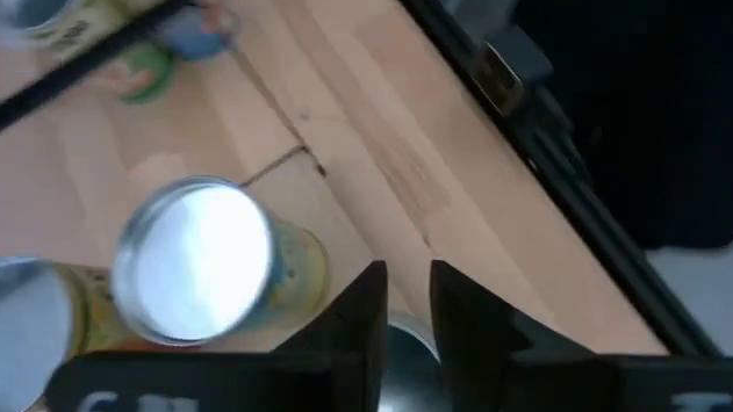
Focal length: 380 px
1. How far does the camera sit from point <81, 161>? Measure in centimeters.
34.3 centimeters
2. need distance point <627, 286> to point <566, 293>
Measure in centimeters.
4.0 centimeters
3. Check whether the distance from the camera to point <589, 342> is below 34 centimeters. (Y/N)
Y
4. 70 centimeters: is point <481, 137> farther than that from the camera? (Y/N)
N
5. Depth reading at point <566, 293>? Measure in centimeters.
25.7 centimeters
6. Which of point <536, 250> and point <119, 144> is the camera farther from?
Point <119, 144>
7. For this image, determine the depth of point <627, 286>. Measure in centimeters.
25.1 centimeters
8. Determine the distance from point <119, 144> to point <536, 250>. Measure in centimeters.
36.5 centimeters
